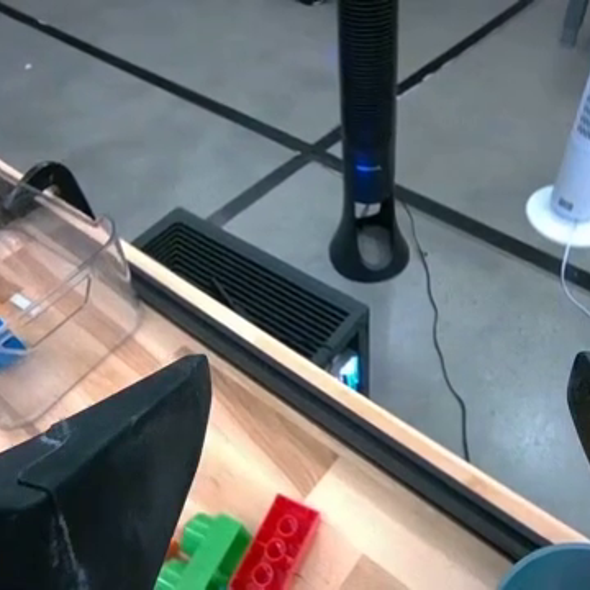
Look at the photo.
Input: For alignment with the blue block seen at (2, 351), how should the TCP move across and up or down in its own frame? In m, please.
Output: left by 0.249 m; down by 0.109 m
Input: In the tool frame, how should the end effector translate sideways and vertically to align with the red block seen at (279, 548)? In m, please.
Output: left by 0.057 m; down by 0.218 m
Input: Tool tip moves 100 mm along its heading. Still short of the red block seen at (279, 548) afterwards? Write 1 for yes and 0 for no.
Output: 1
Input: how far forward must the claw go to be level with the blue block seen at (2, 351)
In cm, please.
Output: approximately 22.5 cm
